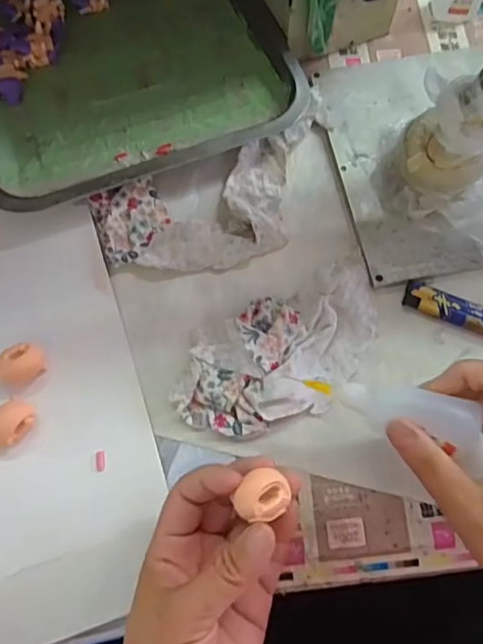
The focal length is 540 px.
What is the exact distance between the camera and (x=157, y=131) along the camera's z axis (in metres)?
0.42

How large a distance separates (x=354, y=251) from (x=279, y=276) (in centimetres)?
6.2

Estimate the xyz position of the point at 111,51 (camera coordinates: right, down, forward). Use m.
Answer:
(-0.113, -0.233, 0.449)

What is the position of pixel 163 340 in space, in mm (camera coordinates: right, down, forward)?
(-55, 12, 396)

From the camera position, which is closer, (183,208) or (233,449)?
(233,449)

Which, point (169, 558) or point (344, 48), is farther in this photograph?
point (344, 48)

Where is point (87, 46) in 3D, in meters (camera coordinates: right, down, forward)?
(-0.134, -0.238, 0.450)

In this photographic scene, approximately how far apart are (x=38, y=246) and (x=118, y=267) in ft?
0.21

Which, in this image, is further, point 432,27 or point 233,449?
point 432,27

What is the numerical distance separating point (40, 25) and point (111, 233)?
0.19 meters

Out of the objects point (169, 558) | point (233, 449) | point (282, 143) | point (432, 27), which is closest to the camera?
point (169, 558)

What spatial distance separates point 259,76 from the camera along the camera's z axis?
436mm

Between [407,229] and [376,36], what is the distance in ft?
0.66

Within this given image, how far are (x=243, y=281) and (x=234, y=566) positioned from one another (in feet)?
0.64

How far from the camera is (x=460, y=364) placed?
300mm

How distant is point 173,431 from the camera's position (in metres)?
0.38

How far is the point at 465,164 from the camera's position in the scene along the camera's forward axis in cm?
36.3

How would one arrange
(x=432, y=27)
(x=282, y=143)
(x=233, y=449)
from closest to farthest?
(x=233, y=449) → (x=282, y=143) → (x=432, y=27)

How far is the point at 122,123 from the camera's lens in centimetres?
42.6

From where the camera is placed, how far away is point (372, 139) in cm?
42.7

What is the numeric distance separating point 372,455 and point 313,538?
64 mm

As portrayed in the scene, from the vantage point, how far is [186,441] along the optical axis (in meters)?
0.38

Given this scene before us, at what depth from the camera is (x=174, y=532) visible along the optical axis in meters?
0.32
